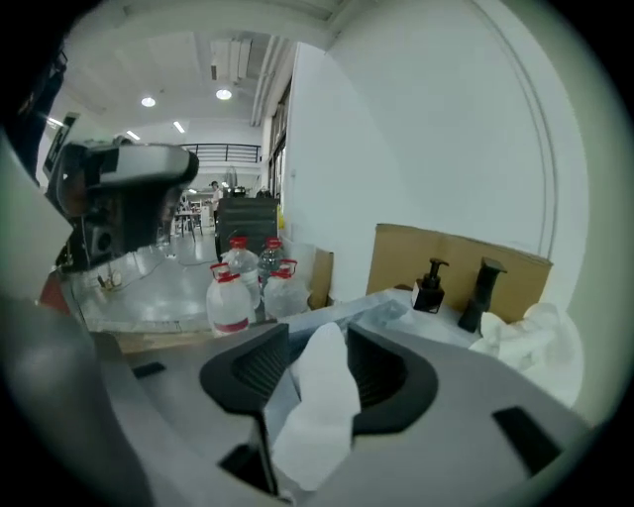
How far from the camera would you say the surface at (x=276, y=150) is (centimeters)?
Looks like 351.7 centimeters.
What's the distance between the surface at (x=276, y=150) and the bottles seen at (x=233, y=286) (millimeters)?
About 4109 millimeters apart.
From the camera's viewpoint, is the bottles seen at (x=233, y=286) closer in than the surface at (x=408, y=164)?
Nope.
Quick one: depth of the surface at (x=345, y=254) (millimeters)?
Estimated at 892 millimeters.
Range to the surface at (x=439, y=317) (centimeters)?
It's roughly 30.0 centimeters from the lens.
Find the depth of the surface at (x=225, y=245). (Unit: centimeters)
The surface at (x=225, y=245) sits about 106.2 centimeters away.
